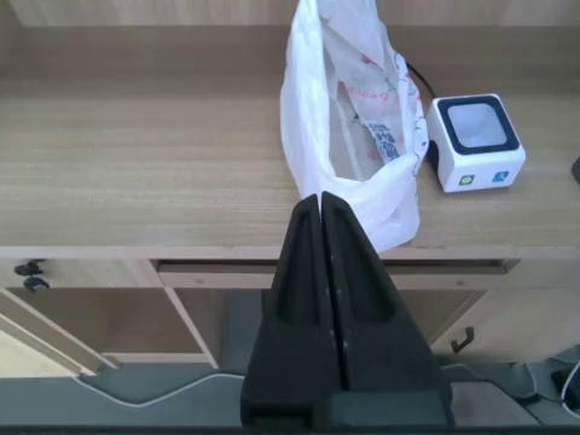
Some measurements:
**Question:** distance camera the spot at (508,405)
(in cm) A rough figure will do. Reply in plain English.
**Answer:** The spot at (508,405) appears at a camera distance of 100 cm.

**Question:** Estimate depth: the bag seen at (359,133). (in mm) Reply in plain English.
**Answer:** The distance from the camera to the bag seen at (359,133) is 567 mm.

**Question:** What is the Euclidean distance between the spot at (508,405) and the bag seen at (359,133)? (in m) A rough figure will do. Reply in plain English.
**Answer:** The spot at (508,405) and the bag seen at (359,133) sit about 0.86 m from each other.

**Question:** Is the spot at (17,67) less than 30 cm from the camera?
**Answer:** no

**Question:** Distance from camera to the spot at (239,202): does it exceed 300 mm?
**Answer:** yes

